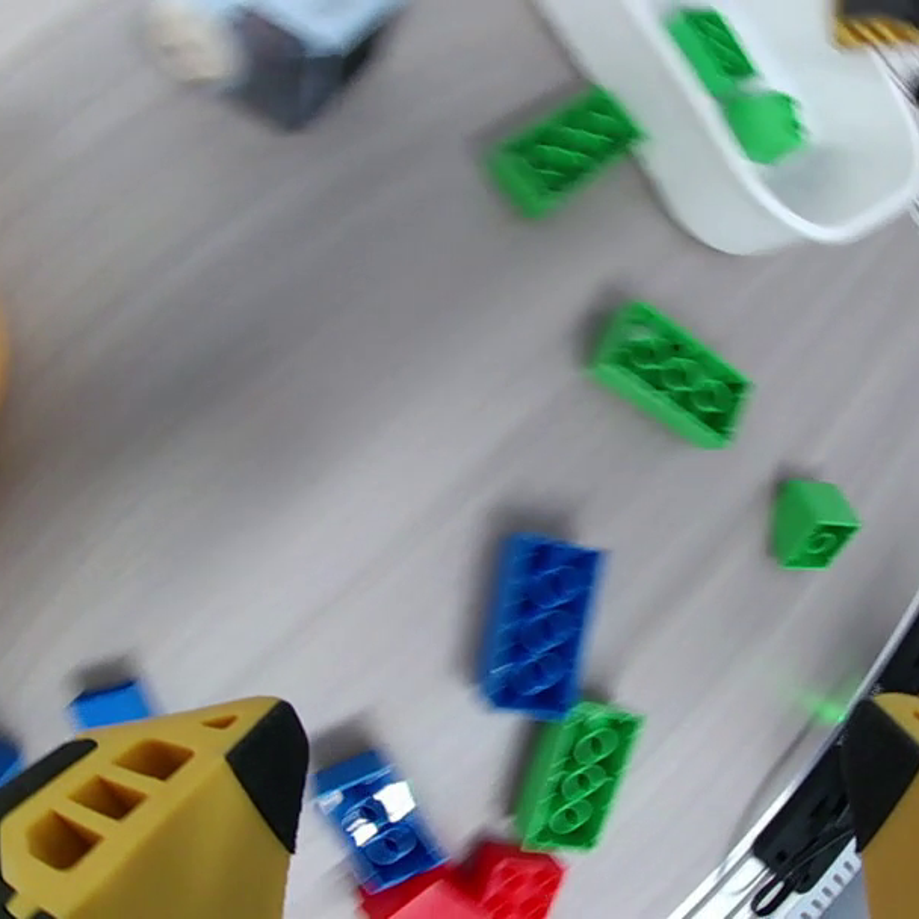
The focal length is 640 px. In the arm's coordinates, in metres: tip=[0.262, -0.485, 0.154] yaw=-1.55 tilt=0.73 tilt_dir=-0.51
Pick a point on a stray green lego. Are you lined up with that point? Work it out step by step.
Stray green lego: pixel (575, 777)
Going straight down, the gripper lands at: (399, 626)
Offset right in the image ≈ 0.062 m
Offset up in the image ≈ -0.060 m
Image right, in the arm's axes = (cos(yaw), sin(yaw)) = (cos(-1.55), sin(-1.55)) = (0.021, -1.000)
Image up, in the arm's axes = (-sin(yaw), cos(yaw)) = (1.000, 0.021)
Move = offset right × image right + offset up × image up = 0.062 × (0.021, -1.000) + (-0.060) × (1.000, 0.021) = (-0.059, -0.063) m
Target = tip + move = (0.262, -0.485) + (-0.059, -0.063) = (0.203, -0.548) m
Distance to move = √((-0.059)² + (-0.063)²) = 0.086 m
Lined up (within 0.02 m)? 0.086 ≥ 0.02, so no
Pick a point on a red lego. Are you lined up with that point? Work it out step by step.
Red lego: pixel (511, 881)
Going straight down, the gripper lands at: (399, 626)
Offset right in the image ≈ 0.036 m
Offset up in the image ≈ -0.107 m
Image right, in the arm's axes = (cos(yaw), sin(yaw)) = (cos(-1.55), sin(-1.55)) = (0.021, -1.000)
Image up, in the arm's axes = (-sin(yaw), cos(yaw)) = (1.000, 0.021)
Move = offset right × image right + offset up × image up = 0.036 × (0.021, -1.000) + (-0.107) × (1.000, 0.021) = (-0.106, -0.038) m
Target = tip + move = (0.262, -0.485) + (-0.106, -0.038) = (0.156, -0.523) m
Distance to move = √((-0.106)² + (-0.038)²) = 0.113 m
Lined up (within 0.02 m)? 0.113 ≥ 0.02, so no
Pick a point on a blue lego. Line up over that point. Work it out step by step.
Blue lego: pixel (549, 576)
Going straight down, the gripper lands at: (399, 626)
Offset right in the image ≈ 0.049 m
Offset up in the image ≈ 0.020 m
Image right, in the arm's axes = (cos(yaw), sin(yaw)) = (cos(-1.55), sin(-1.55)) = (0.021, -1.000)
Image up, in the arm's axes = (-sin(yaw), cos(yaw)) = (1.000, 0.021)
Move = offset right × image right + offset up × image up = 0.049 × (0.021, -1.000) + 0.020 × (1.000, 0.021) = (0.021, -0.049) m
Target = tip + move = (0.262, -0.485) + (0.021, -0.049) = (0.283, -0.534) m
Distance to move = √(0.021² + (-0.049)²) = 0.053 m
Lined up before the move (within 0.02 m)? 0.053 ≥ 0.02, so no
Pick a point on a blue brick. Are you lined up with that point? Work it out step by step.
Blue brick: pixel (121, 703)
Going straight down, the gripper lands at: (399, 626)
Offset right in the image ≈ -0.103 m
Offset up in the image ≈ -0.029 m
Image right, in the arm's axes = (cos(yaw), sin(yaw)) = (cos(-1.55), sin(-1.55)) = (0.021, -1.000)
Image up, in the arm's axes = (-sin(yaw), cos(yaw)) = (1.000, 0.021)
Move = offset right × image right + offset up × image up = -0.103 × (0.021, -1.000) + (-0.029) × (1.000, 0.021) = (-0.031, 0.102) m
Target = tip + move = (0.262, -0.485) + (-0.031, 0.102) = (0.231, -0.383) m
Distance to move = √((-0.031)² + 0.102²) = 0.107 m
Lined up (within 0.02 m)? 0.107 ≥ 0.02, so no
